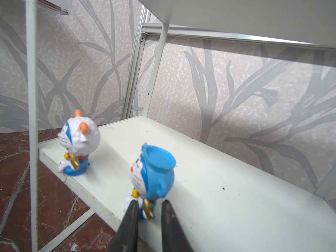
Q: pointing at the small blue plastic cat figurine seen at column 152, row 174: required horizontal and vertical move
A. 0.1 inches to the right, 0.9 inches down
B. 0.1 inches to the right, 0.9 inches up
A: B. 0.1 inches to the right, 0.9 inches up
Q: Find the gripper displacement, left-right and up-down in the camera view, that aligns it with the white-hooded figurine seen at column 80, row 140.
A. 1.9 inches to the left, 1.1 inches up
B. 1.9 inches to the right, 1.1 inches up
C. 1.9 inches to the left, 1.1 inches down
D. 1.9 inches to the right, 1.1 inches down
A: A. 1.9 inches to the left, 1.1 inches up
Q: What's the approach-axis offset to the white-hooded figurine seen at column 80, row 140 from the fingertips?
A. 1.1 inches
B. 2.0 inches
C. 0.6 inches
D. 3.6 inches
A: A. 1.1 inches
